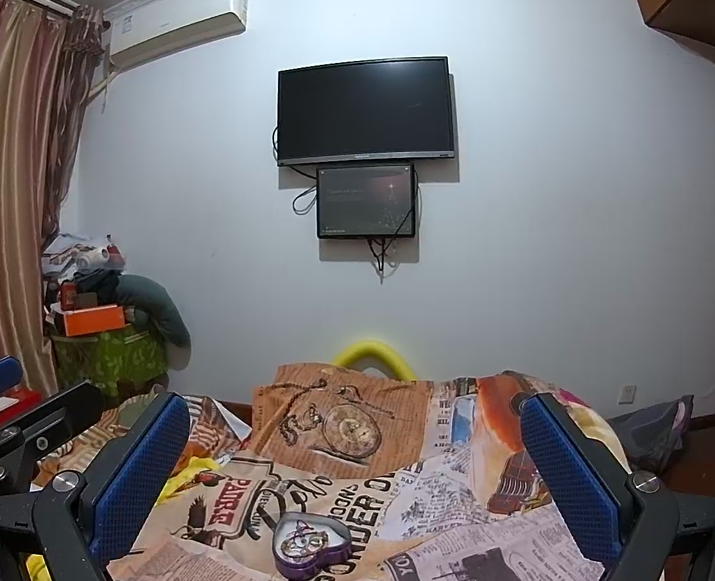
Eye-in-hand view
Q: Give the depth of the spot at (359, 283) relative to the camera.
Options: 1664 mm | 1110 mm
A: 1664 mm
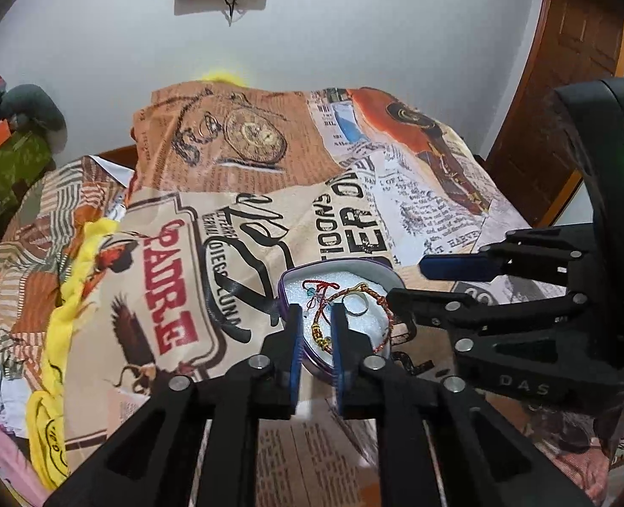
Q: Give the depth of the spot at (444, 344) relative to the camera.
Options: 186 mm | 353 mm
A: 186 mm
